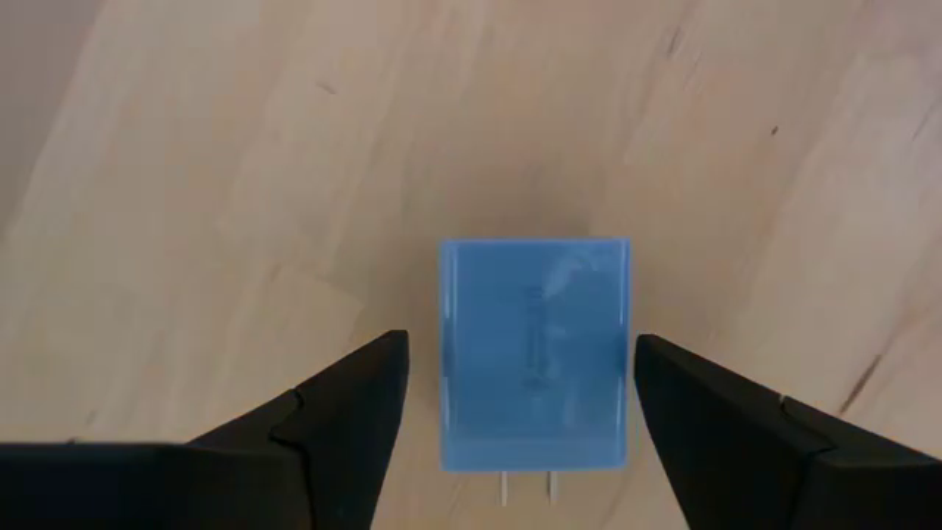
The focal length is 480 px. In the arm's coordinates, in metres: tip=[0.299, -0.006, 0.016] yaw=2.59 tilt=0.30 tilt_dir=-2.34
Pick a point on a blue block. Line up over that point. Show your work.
Blue block: at (537, 354)
Going straight down, the gripper lands at: (519, 352)
Offset right in the image ≈ 0.004 m
Offset up in the image ≈ 0.000 m
Image right, in the arm's axes = (cos(yaw), sin(yaw)) = (cos(2.59), sin(2.59)) = (-0.852, 0.524)
Image up, in the arm's axes = (-sin(yaw), cos(yaw)) = (-0.524, -0.852)
Move = offset right × image right + offset up × image up = 0.004 × (-0.852, 0.524) + 0.000 × (-0.524, -0.852) = (-0.003, 0.002) m
New position = tip + move = (0.299, -0.006) + (-0.003, 0.002) = (0.296, -0.004) m
Length of the move = √((-0.003)² + 0.002²) = 0.004 m
Already lined up (within 0.02 m)? 0.004 < 0.02, so yes
